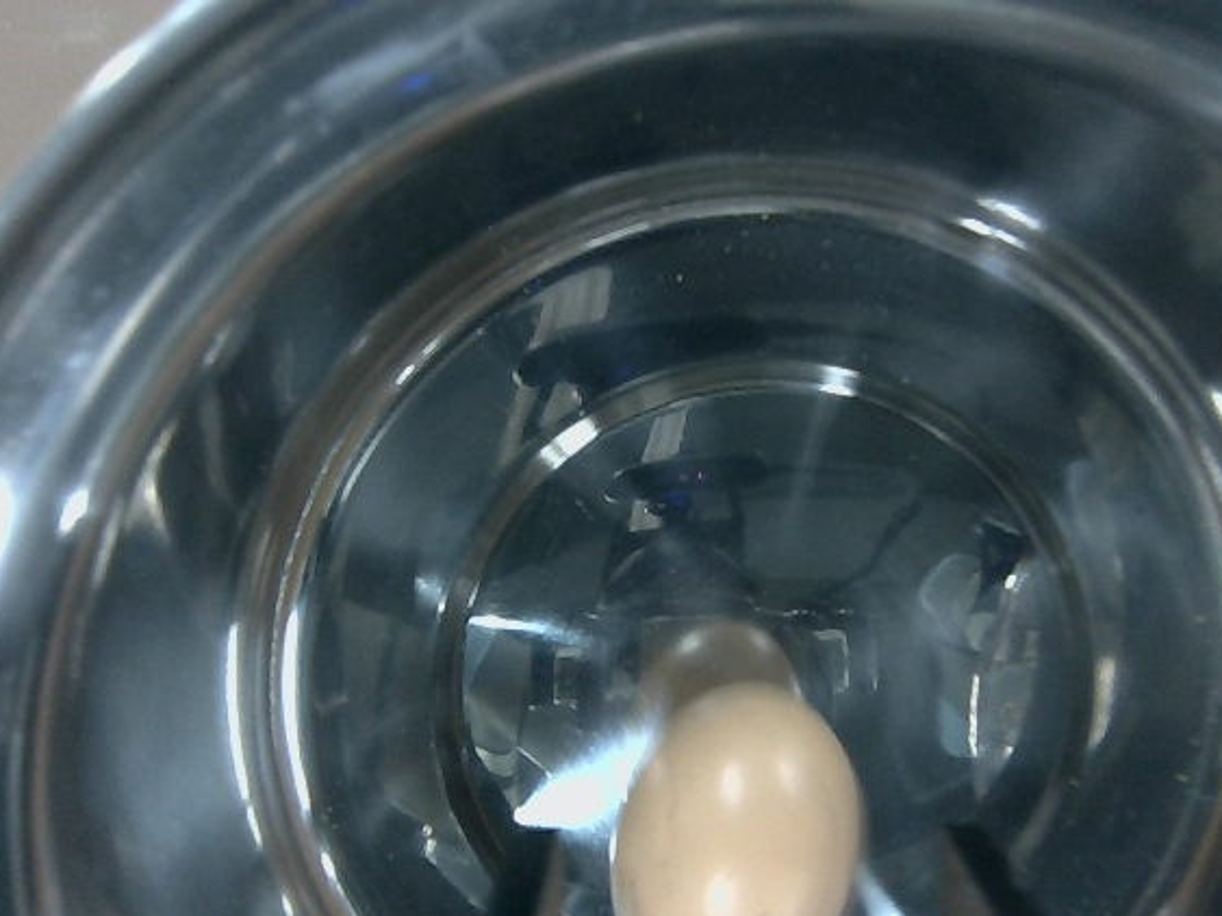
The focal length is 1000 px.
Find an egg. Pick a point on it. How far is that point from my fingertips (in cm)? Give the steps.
Where the fingertips would meet: pixel (745, 885), depth ≈ 16.0 cm
Egg: pixel (741, 819), depth ≈ 15.3 cm
Forward = object depth - fingertip depth = 15.3 - 16.0 = -0.7 cm
Right of the fingertips ≈ -0.1 cm
Down from the fingertips ≈ -1.3 cm
Distance = sqrt(forward^2 + right^2 + down^2) = sqrt((-0.7)^2 + (-0.1)^2 + (-1.3)^2) = 1.5 cm
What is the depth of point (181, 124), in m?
0.131
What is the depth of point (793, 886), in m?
0.154
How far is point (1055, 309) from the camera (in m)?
0.194
